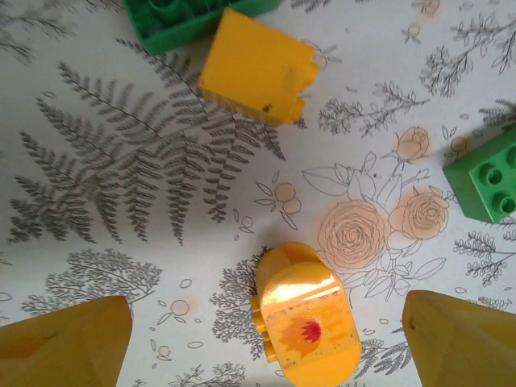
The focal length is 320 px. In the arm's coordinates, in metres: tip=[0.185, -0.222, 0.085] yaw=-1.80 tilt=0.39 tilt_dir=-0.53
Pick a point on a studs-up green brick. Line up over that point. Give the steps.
Studs-up green brick: at (480, 177)
Going straight down, the gripper lands at: (249, 249)
Offset right in the image ≈ 0.111 m
Offset up in the image ≈ 0.035 m
Image right, in the arm's axes = (cos(yaw), sin(yaw)) = (cos(-1.80), sin(-1.80)) = (-0.227, -0.974)
Image up, in the arm's axes = (-sin(yaw), cos(yaw)) = (0.974, -0.227)
Move = offset right * image right + offset up * image up = 0.111 * (-0.227, -0.974) + 0.035 * (0.974, -0.227) = (0.009, -0.116) m
Goal = tip + move = (0.185, -0.222) + (0.009, -0.116) = (0.194, -0.338) m
Distance to move = sqrt(0.009^2 + (-0.116)^2) = 0.116 m
Lined up to begin with (within 0.02 m)? 0.116 >= 0.02, so no
